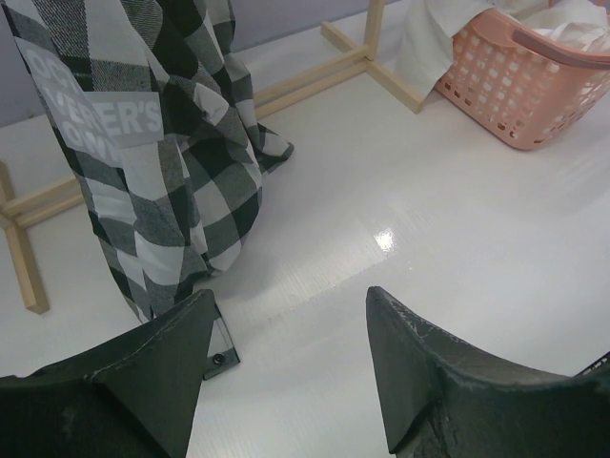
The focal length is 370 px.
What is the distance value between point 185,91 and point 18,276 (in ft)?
1.10

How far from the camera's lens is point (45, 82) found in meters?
0.20

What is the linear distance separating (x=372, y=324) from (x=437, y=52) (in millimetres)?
526

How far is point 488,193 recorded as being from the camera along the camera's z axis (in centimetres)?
51.6

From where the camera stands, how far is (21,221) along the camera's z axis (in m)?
0.48

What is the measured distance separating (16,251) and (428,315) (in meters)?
0.50

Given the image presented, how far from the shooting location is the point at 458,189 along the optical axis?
520 millimetres

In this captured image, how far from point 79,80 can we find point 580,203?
1.928 feet

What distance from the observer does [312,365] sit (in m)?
0.40

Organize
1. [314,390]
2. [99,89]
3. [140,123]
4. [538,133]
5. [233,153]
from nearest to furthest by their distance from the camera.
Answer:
[99,89] < [140,123] < [233,153] < [314,390] < [538,133]

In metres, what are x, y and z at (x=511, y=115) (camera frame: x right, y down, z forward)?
(0.286, -0.165, 0.520)

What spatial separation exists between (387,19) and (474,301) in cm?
59.1

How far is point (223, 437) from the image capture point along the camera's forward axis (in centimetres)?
36.5

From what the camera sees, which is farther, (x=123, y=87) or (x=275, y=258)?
(x=275, y=258)

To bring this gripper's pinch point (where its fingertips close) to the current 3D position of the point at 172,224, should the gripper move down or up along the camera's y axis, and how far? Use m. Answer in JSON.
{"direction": "up", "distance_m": 0.029}

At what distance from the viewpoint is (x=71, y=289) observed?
0.45 meters

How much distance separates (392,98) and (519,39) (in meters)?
0.21

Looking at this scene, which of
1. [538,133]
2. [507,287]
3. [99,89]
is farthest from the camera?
[538,133]

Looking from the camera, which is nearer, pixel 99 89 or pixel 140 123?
pixel 99 89

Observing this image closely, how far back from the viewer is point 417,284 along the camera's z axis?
447 millimetres

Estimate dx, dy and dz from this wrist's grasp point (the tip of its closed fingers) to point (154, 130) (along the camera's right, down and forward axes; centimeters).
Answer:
(-7.8, -8.1, 5.6)

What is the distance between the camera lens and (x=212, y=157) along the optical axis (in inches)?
13.50

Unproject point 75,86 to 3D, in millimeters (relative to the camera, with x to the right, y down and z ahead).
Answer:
(-108, -67, 168)

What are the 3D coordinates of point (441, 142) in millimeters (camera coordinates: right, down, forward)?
(202, -137, 566)

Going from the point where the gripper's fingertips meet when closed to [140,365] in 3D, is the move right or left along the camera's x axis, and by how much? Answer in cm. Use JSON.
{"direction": "left", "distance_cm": 2.9}

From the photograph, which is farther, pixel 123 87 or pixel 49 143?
pixel 49 143

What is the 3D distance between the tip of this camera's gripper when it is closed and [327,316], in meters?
0.29
